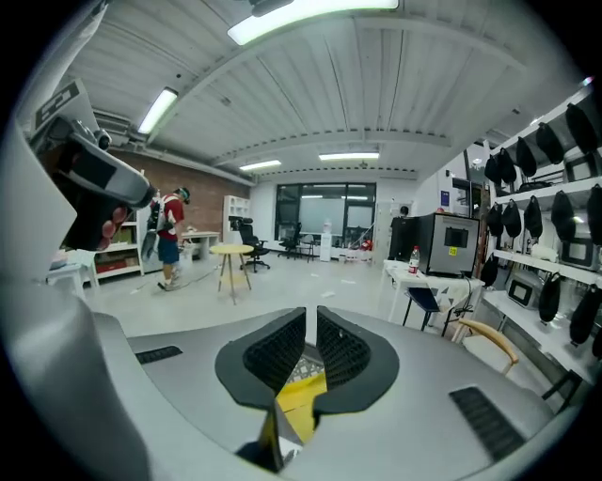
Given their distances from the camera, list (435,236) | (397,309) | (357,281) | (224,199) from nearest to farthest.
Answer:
(435,236) < (397,309) < (357,281) < (224,199)

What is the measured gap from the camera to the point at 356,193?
13.715 ft

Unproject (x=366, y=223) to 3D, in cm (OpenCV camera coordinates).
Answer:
(177.6, -48.5, 412.6)

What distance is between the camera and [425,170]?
286.5 cm

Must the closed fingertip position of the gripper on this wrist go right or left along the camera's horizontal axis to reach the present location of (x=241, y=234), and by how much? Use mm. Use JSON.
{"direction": "left", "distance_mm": 1453}

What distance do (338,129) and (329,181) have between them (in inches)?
82.52

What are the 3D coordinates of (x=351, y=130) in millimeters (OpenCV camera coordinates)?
(784, -1976, 2143)

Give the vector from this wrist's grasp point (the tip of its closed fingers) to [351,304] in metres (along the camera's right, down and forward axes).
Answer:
(0.606, 0.858, 1.708)

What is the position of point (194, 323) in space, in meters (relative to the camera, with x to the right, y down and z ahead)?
(-1.210, 0.904, 1.140)

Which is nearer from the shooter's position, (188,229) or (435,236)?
(435,236)

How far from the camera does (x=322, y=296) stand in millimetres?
2042

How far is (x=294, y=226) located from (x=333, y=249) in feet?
5.009

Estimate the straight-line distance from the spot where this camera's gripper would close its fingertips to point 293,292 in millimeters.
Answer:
2176

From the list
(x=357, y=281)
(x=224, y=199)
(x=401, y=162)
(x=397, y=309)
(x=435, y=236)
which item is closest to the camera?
(x=435, y=236)

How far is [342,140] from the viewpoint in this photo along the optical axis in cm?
223.2

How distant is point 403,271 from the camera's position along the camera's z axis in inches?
39.74

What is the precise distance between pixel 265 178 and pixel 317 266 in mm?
3614

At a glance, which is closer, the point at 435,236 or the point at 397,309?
the point at 435,236

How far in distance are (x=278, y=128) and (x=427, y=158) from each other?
129.70 inches

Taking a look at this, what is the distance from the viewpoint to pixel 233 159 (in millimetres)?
3047

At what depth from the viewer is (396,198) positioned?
360.2 centimetres

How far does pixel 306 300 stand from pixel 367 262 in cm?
249.0

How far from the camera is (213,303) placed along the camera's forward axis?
157.1 cm

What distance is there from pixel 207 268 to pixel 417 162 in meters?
5.590

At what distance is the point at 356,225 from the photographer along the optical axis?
4260 millimetres

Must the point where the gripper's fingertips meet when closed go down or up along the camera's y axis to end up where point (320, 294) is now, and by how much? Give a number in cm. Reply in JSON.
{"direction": "down", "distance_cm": 80.7}

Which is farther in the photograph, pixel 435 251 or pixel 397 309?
pixel 397 309
